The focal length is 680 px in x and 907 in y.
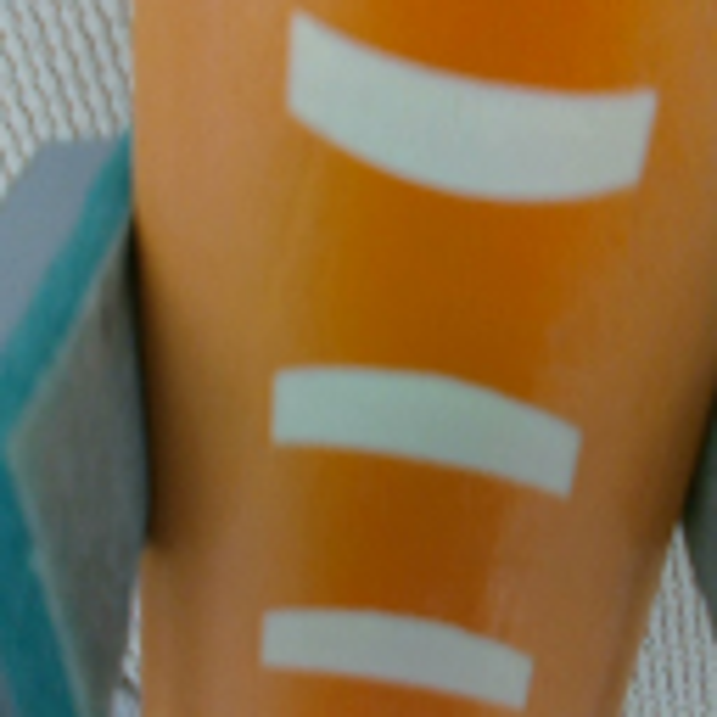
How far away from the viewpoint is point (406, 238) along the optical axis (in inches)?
2.58

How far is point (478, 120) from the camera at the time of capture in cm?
6.1

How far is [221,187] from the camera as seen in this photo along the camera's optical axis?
0.068 m

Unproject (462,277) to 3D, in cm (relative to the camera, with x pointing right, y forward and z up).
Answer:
(1.0, 6.6, 0.6)

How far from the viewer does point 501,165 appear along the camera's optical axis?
0.204 ft

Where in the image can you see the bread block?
[422, 366]

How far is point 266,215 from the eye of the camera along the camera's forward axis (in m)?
0.067

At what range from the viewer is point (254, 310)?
0.234 feet

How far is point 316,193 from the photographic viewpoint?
0.065 meters

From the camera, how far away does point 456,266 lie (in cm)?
6.6

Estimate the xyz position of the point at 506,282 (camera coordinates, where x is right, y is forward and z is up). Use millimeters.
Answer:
(15, 66, 6)
